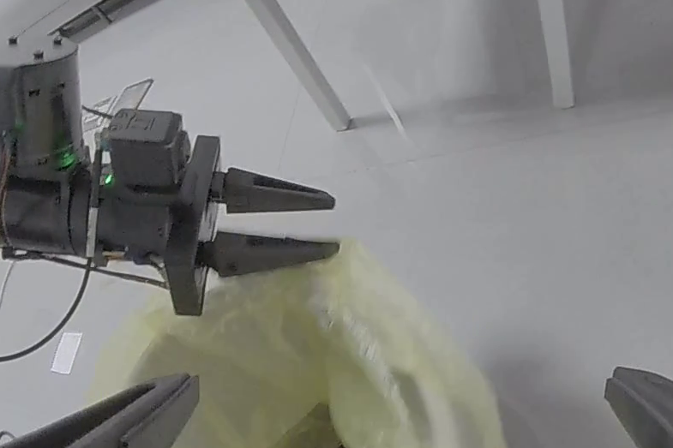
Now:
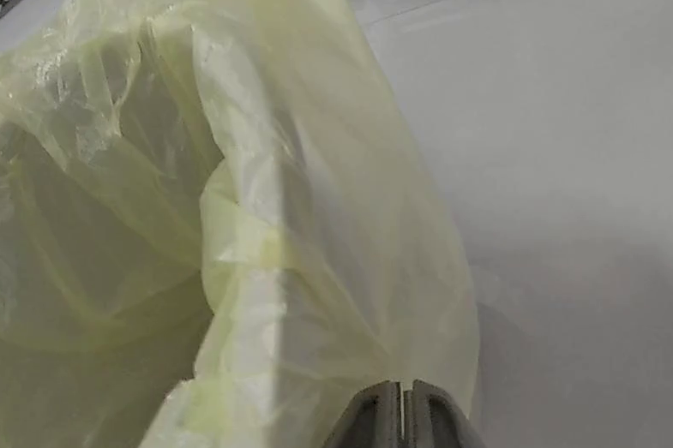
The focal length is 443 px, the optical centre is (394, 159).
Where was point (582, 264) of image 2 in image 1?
[611, 371]
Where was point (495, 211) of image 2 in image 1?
[551, 326]
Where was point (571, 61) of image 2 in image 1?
[615, 210]
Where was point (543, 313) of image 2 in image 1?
[580, 405]
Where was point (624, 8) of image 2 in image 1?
[660, 168]
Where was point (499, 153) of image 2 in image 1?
[556, 281]
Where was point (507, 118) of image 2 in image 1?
[564, 253]
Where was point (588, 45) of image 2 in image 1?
[629, 198]
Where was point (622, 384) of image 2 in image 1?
out of view
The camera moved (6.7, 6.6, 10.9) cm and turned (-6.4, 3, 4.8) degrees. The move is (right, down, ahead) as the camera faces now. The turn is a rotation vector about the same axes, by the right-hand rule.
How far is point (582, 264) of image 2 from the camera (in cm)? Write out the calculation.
In image 1: (611, 371)
Lens distortion: too large to triangulate
Depth by eye: about 26.8 cm
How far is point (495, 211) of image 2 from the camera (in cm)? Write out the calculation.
In image 1: (551, 326)
Lens distortion: too large to triangulate
Depth by eye: about 30.9 cm
